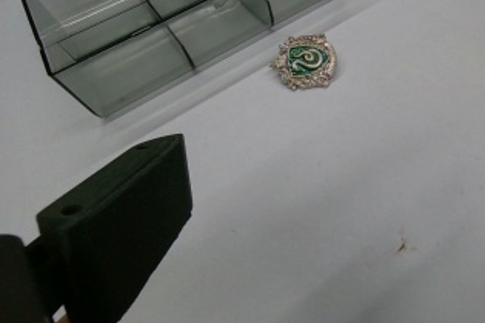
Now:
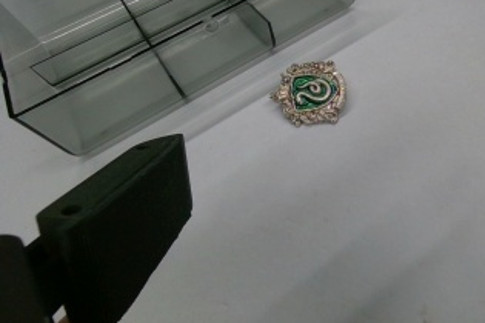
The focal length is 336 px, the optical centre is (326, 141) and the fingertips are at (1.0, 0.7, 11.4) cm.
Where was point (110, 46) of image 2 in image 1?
[125, 28]
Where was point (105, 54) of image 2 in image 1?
[121, 34]
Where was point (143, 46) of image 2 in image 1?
[157, 24]
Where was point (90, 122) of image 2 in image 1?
[109, 91]
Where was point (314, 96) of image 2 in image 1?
[308, 64]
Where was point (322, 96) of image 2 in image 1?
[315, 63]
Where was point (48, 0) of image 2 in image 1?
out of view
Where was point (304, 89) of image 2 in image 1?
[299, 58]
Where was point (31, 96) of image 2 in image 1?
[61, 64]
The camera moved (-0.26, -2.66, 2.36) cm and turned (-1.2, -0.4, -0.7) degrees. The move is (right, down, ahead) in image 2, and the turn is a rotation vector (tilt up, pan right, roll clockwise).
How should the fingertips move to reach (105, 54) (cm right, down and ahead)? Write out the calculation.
In image 1: (121, 34)
Lens distortion: small
Without the rotation = (121, 34) rotated by (1.2, 0.4, 0.7) degrees = (124, 24)
Disparity in y = 24 - 54 = -30 px
Pixels from centre = 24 - 141 = -117 px
Depth = (focal length × move down - pixels from centre × move ahead) / disparity = (336 × (-2.66) - (-117) × 2.36) / (-30) = (-893.76 - (-276.12)) / (-30) = -617.64 / (-30) = 20.6 cm
Right of the camera ≈ -13.7 cm
Down from the camera ≈ -5.4 cm
Offset = (right, down, depth) - fingertips = (-13.7, -5.4, 20.6) - (1.0, 0.7, 11.4) = (-14.7, -6.1, 9.2) cm
Between the fingers? no
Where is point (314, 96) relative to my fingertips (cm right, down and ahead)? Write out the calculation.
In image 1: (308, 64)
Lens distortion: small
Without the rotation = (308, 64) rotated by (1.2, 0.4, 0.7) degrees = (311, 56)
Disparity in y = 56 - 96 = -40 px
Pixels from centre = 56 - 141 = -85 px
Depth = (focal length × move down - pixels from centre × move ahead) / disparity = (336 × (-2.66) - (-85) × 2.36) / (-40) = (-893.76 - (-200.6)) / (-40) = -693.16 / (-40) = 17.3 cm
Right of the camera = (x - centre x) × depth / focal length = (314 - 326) × 17.3 / 336 = -0.6 cm
Down from the camera = (y - centre y) × depth / focal length = (96 - 141) × 17.3 / 336 = -2.3 cm
Offset = (right, down, depth) - fingertips = (-0.6, -2.3, 17.3) - (1.0, 0.7, 11.4) = (-1.6, -3.0, 5.9) cm
Between the fingers? no
